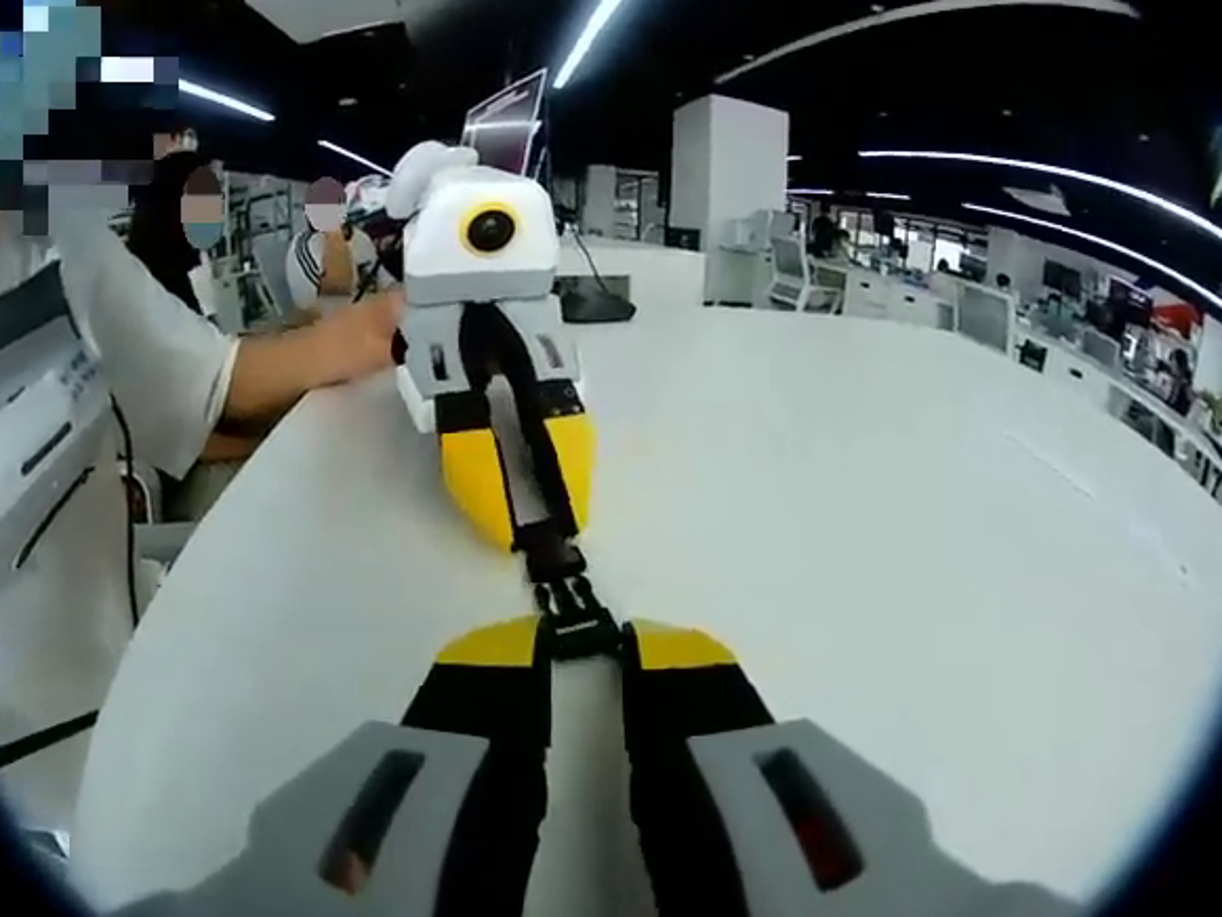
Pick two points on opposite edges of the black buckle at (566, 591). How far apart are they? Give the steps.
Real size ≈ 1.9 cm
Edge pixels: (536, 602), (590, 584)
Size in pixels = √((590 - 536)² + (602 - 584)²) = 57 px
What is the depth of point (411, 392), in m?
0.187
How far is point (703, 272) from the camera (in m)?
2.082
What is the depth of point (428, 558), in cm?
16.0
